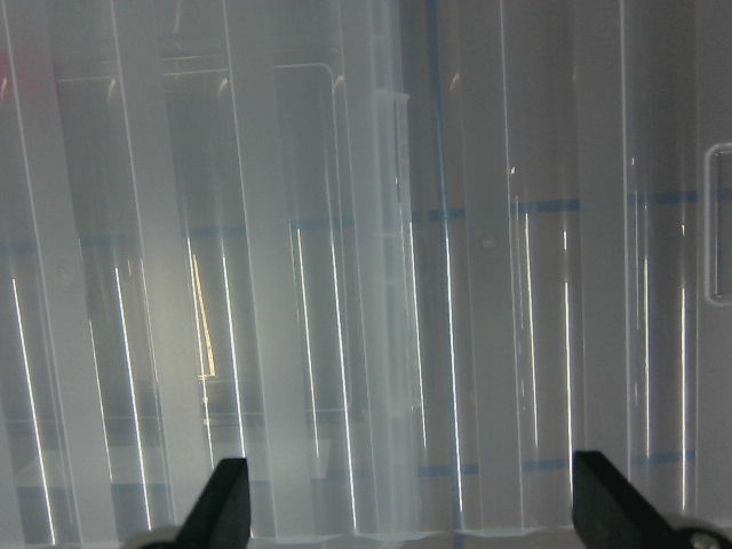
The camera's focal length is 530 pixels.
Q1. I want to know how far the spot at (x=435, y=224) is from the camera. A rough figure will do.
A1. The spot at (x=435, y=224) lies at roughly 469 mm from the camera.

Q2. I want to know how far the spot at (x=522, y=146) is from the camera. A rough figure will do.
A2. The spot at (x=522, y=146) lies at roughly 459 mm from the camera.

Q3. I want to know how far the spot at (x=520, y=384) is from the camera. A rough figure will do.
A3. The spot at (x=520, y=384) lies at roughly 486 mm from the camera.

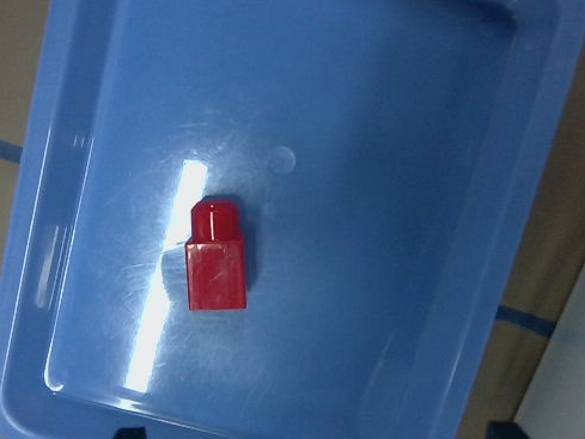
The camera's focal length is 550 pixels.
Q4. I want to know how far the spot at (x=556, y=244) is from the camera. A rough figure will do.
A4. The spot at (x=556, y=244) lies at roughly 334 mm from the camera.

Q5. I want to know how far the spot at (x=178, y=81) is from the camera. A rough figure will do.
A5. The spot at (x=178, y=81) lies at roughly 315 mm from the camera.

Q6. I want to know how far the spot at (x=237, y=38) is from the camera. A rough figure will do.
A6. The spot at (x=237, y=38) lies at roughly 313 mm from the camera.

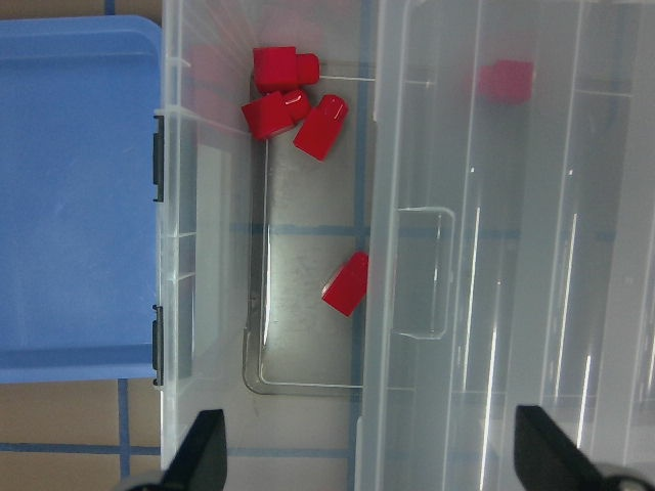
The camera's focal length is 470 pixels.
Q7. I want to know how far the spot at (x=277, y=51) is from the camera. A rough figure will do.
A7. The spot at (x=277, y=51) lies at roughly 420 mm from the camera.

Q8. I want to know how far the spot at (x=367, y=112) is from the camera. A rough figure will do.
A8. The spot at (x=367, y=112) lies at roughly 459 mm from the camera.

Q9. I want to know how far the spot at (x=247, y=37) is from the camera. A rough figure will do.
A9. The spot at (x=247, y=37) lies at roughly 417 mm from the camera.

